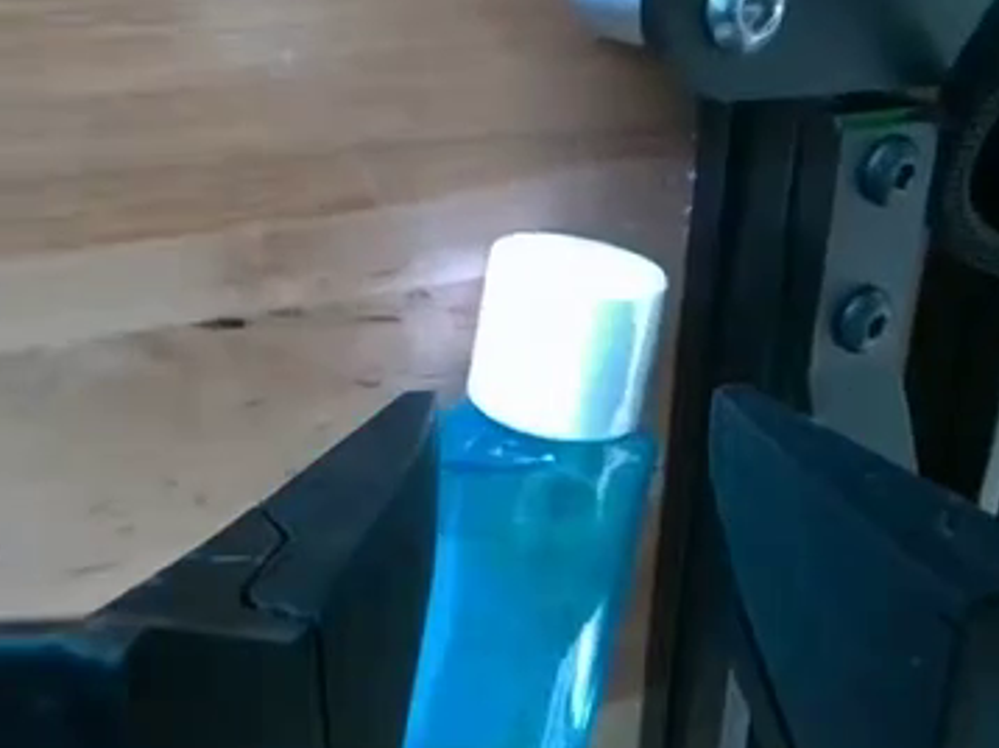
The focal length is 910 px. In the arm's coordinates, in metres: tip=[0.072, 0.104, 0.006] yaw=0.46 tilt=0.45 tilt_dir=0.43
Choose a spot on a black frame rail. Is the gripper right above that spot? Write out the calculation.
Black frame rail: at (821, 182)
Where the gripper would land: (564, 395)
Error right in the picture ≈ 0.030 m
Error up in the picture ≈ 0.026 m
Picture right, in the arm's axes = (cos(yaw), sin(yaw)) = (cos(0.46), sin(0.46)) = (0.896, 0.444)
Picture up, in the arm's axes = (-sin(yaw), cos(yaw)) = (-0.444, 0.896)
Move = error right · picture right + error up · picture up = 0.030 · (0.896, 0.444) + 0.026 · (-0.444, 0.896) = (0.015, 0.037) m
Target = tip + move = (0.072, 0.104) + (0.015, 0.037) = (0.087, 0.141) m
Length of the move = √(0.015² + 0.037²) = 0.040 m
Lined up (within 0.02 m)? 0.040 ≥ 0.02, so no
